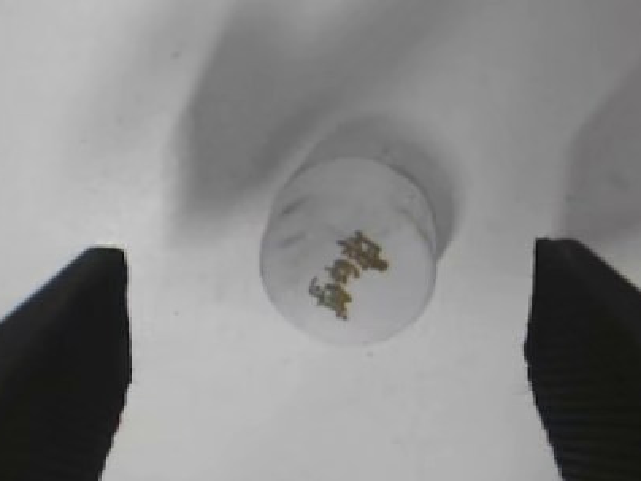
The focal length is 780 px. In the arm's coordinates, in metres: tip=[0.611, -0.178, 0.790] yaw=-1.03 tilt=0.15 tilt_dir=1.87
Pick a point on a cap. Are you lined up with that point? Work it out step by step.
Cap: at (348, 250)
Going straight down, the gripper lands at: (334, 282)
Offset right in the image ≈ 0.002 m
Offset up in the image ≈ 0.006 m
Image right, in the arm's axes = (cos(yaw), sin(yaw)) = (cos(-1.03), sin(-1.03)) = (0.515, -0.857)
Image up, in the arm's axes = (-sin(yaw), cos(yaw)) = (0.857, 0.515)
Move = offset right * image right + offset up * image up = 0.002 * (0.515, -0.857) + 0.006 * (0.857, 0.515) = (0.006, 0.001) m
New position = tip + move = (0.611, -0.178) + (0.006, 0.001) = (0.617, -0.177) m
Distance to move = sqrt(0.006^2 + 0.001^2) = 0.006 m
Lined up (within 0.02 m)? 0.006 < 0.02, so yes
